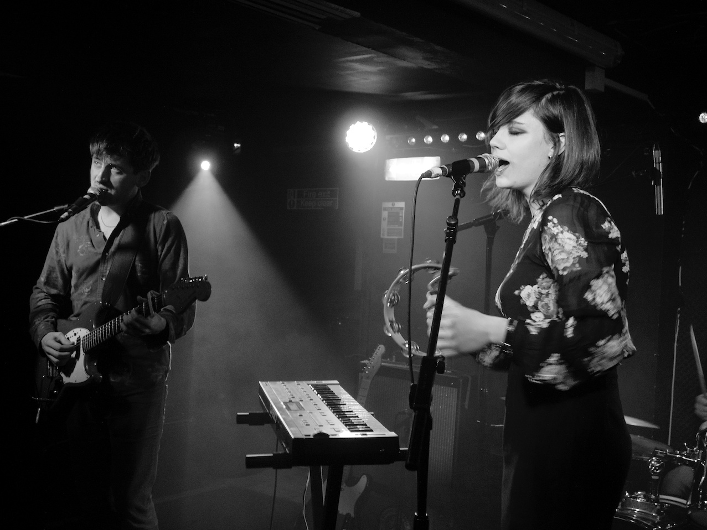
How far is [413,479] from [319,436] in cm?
286

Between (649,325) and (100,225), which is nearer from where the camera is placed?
(100,225)

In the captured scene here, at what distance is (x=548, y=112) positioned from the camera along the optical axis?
206cm

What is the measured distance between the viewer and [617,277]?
187 centimetres

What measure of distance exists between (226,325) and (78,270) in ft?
9.98

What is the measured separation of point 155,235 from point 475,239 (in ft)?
8.88

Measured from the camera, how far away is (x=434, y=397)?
194 inches

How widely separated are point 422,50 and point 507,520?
229 centimetres

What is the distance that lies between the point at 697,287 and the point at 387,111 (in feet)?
9.70

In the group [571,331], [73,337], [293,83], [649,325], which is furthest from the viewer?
[293,83]

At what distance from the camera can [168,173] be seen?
588 centimetres

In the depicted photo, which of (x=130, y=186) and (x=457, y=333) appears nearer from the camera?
(x=457, y=333)

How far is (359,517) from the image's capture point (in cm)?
421

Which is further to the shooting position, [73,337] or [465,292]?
[465,292]

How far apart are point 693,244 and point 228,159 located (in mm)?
3895

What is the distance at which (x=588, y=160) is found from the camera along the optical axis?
80.2 inches

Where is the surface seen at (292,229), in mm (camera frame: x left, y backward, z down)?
(588, -6687, -334)

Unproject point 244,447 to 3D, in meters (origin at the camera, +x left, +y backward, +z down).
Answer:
(0.99, -6.25, 1.66)

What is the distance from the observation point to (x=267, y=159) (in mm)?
6739

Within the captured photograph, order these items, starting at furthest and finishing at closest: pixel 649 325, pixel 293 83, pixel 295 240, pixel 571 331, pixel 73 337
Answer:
pixel 295 240, pixel 293 83, pixel 649 325, pixel 73 337, pixel 571 331

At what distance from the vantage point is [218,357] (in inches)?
247

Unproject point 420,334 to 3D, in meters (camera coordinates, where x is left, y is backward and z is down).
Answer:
(-0.53, -5.51, 0.55)

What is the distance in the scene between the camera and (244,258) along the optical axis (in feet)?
21.3
